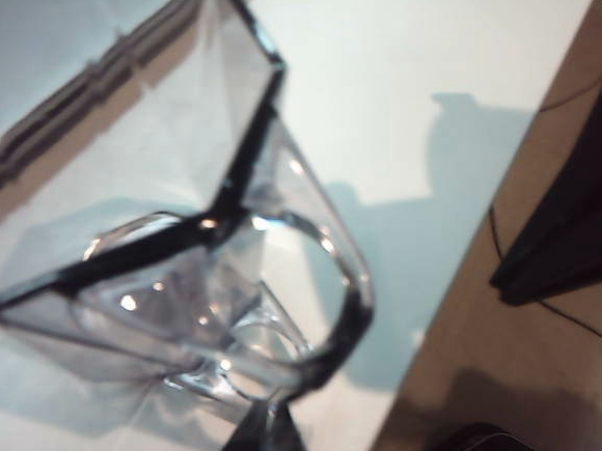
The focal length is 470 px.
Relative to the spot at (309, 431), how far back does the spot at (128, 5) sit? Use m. 0.054 m
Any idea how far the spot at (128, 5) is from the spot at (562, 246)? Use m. 0.190 m
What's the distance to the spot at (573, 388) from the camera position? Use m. 0.861 m
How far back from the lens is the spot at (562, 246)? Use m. 0.114 m
